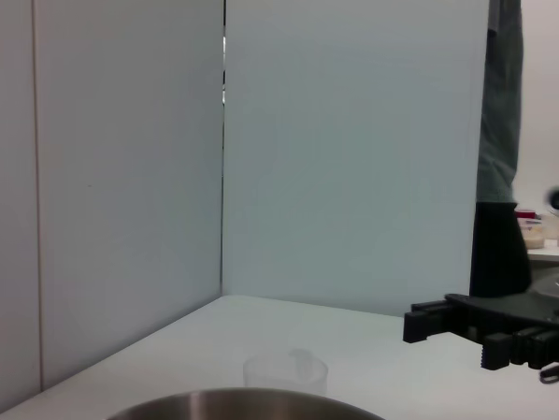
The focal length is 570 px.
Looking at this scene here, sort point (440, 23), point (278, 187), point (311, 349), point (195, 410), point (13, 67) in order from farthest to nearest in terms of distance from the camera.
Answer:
1. point (278, 187)
2. point (440, 23)
3. point (311, 349)
4. point (13, 67)
5. point (195, 410)

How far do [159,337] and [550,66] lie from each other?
7.060 ft

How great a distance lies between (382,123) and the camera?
858 millimetres

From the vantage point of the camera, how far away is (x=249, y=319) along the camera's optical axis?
83.9 centimetres

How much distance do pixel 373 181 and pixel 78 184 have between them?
44.4 centimetres

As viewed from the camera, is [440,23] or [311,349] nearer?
[311,349]

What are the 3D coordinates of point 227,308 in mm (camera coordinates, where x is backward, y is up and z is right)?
(-895, -155, -82)

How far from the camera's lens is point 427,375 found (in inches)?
25.75

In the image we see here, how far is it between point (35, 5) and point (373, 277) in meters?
0.599

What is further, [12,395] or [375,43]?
[375,43]

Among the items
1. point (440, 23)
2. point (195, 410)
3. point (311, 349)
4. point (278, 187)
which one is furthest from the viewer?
point (278, 187)

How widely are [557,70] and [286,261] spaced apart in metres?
1.894

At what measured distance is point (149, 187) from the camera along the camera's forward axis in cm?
74.6

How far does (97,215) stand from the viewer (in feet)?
2.152

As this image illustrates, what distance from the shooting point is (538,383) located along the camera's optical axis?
642 millimetres

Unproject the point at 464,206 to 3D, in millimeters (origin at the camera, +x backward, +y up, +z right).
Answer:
(-839, 6, 268)

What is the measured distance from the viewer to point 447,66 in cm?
81.9

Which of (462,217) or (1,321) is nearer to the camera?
(1,321)

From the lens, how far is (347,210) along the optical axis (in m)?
0.894

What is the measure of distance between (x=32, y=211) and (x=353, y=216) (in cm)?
48.7

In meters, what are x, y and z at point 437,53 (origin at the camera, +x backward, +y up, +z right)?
(-0.821, 0.223, 0.224)

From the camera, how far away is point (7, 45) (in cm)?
52.1

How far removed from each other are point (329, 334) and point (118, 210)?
0.329m
